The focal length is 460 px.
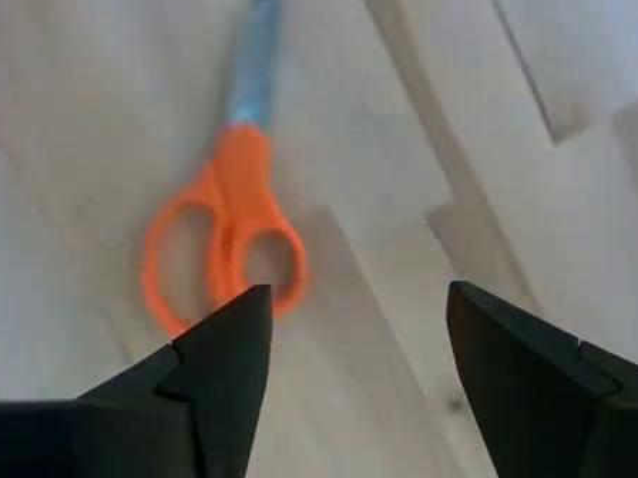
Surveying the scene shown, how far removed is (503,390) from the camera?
0.080 metres

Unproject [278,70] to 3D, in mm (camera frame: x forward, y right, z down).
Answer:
(170, -15, -62)

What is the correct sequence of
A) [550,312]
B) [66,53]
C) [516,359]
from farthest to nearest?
1. [550,312]
2. [66,53]
3. [516,359]

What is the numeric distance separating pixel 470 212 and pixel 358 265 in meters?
0.049

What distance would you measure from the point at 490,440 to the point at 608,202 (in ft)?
0.458

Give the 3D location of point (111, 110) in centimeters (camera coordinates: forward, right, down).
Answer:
(16.7, -7.5, -4.6)

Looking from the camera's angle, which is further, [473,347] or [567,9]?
[567,9]

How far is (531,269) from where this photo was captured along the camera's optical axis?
185mm

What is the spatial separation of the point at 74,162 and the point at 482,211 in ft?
0.504

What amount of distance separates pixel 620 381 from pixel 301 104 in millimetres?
138

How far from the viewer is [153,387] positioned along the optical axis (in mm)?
62

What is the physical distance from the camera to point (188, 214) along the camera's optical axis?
172 millimetres

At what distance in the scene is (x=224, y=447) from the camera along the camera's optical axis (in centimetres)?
7.3

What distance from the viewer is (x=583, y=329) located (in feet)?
0.620

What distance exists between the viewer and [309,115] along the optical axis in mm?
173

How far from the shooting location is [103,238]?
17.1cm

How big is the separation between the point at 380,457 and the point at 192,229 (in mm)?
117

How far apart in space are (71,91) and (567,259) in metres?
0.199

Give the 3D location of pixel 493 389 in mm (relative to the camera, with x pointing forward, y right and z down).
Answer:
(84, 32, 27)

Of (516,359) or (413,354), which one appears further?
(413,354)

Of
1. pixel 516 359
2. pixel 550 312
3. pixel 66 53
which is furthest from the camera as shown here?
pixel 550 312

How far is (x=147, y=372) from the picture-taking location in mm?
67
